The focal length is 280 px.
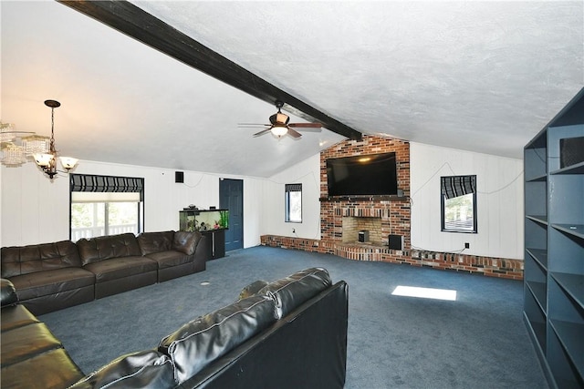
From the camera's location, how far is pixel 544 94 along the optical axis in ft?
7.06

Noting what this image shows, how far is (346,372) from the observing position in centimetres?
239

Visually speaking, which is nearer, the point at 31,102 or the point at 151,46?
the point at 151,46

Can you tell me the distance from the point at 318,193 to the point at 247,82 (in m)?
4.87

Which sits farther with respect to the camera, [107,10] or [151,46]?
[151,46]

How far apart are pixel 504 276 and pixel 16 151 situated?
7480 millimetres

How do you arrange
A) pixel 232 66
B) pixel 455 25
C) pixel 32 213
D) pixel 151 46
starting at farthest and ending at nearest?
pixel 32 213, pixel 232 66, pixel 151 46, pixel 455 25

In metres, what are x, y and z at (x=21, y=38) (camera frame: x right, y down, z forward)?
(-2.29, -1.32, 2.39)

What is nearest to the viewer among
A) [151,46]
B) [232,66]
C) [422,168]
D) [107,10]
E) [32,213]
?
[107,10]

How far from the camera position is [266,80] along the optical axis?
351 cm

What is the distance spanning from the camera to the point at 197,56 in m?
2.76

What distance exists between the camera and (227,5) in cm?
189

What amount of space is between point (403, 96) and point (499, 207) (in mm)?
3881

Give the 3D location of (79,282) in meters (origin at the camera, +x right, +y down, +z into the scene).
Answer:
(-2.93, 1.22, 3.89)

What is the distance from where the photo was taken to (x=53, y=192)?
15.6 ft

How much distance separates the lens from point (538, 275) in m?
3.15

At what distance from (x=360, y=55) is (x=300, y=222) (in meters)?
6.28

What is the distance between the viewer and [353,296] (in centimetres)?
423

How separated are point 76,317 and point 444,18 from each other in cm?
476

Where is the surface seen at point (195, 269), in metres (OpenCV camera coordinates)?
(-1.89, 1.47, 5.55)

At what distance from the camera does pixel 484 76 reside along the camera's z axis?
2.11m

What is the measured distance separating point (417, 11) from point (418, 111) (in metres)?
2.16
